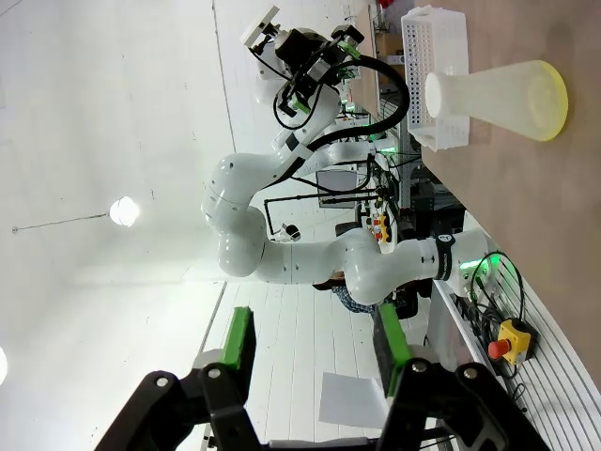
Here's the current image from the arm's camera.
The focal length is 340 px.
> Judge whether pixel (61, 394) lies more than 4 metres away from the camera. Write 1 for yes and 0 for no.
0
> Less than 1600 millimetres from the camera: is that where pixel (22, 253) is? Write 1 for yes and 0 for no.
0
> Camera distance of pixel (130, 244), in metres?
4.88 metres
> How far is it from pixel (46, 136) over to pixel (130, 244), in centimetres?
214 centimetres
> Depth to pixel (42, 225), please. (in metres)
3.64 metres
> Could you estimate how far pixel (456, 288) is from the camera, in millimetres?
855 millimetres
